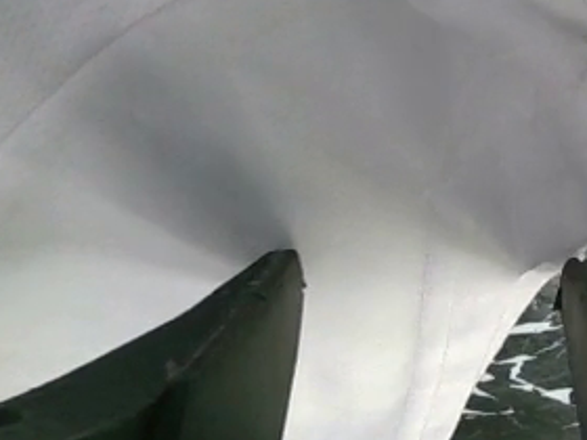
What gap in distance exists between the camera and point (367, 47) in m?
0.111

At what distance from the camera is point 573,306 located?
0.448ft

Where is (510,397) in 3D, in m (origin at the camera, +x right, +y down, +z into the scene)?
(0.056, 0.046, 0.208)

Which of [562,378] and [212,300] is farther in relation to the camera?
[562,378]

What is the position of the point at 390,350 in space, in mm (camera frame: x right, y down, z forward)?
(21, 28, 176)

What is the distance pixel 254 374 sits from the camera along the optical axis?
0.117 m

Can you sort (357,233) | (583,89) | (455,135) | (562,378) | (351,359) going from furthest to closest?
(562,378), (351,359), (357,233), (455,135), (583,89)

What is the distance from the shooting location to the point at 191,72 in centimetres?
11.9

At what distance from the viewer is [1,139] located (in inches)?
5.28

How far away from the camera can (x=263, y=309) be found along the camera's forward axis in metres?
0.120

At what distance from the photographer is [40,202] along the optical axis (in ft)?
0.476

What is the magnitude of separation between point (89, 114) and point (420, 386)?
9.9 cm

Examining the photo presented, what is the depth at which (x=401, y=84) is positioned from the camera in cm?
11.4

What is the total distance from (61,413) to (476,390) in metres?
0.143

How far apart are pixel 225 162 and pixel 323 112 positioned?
0.020m

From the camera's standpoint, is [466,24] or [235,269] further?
[235,269]

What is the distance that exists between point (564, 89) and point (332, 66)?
0.035 meters

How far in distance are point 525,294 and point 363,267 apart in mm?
35

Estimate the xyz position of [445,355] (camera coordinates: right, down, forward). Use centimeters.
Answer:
(3.3, 2.9, 17.7)

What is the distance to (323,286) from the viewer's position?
159mm

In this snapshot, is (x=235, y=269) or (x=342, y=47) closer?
(x=342, y=47)

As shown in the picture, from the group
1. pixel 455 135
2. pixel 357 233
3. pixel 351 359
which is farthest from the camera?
pixel 351 359
